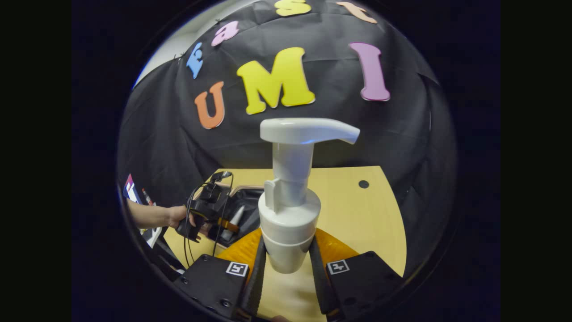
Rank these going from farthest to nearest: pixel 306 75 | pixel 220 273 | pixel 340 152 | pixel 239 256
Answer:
pixel 340 152 → pixel 306 75 → pixel 239 256 → pixel 220 273

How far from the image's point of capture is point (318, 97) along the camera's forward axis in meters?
0.545

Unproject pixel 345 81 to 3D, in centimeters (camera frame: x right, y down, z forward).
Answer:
(26.2, -44.8, 46.4)

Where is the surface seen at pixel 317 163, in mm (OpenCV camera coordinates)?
(184, -68, 776)

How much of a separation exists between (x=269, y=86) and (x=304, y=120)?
0.680 meters

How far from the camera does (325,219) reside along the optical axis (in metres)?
0.510

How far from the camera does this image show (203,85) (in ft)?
1.976

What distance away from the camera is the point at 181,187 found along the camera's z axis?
3.082 ft

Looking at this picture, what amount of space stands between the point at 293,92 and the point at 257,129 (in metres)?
0.303

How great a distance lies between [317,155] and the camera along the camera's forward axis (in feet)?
2.445

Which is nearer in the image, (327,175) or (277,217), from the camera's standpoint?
(277,217)

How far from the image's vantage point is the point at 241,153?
88.4 centimetres

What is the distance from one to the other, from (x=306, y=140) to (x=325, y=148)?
68.7 cm

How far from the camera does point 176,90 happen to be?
1.885ft

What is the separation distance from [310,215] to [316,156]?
27.32 inches

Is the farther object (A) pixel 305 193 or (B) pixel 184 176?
(B) pixel 184 176

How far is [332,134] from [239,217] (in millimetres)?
552

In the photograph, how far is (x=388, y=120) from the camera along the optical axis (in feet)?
1.699

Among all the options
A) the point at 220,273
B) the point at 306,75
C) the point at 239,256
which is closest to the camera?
the point at 220,273

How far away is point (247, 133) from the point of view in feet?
2.597

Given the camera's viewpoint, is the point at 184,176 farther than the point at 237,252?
Yes

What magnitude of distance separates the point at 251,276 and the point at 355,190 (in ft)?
2.027

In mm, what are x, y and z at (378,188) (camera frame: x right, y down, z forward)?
(418, 70, 551)
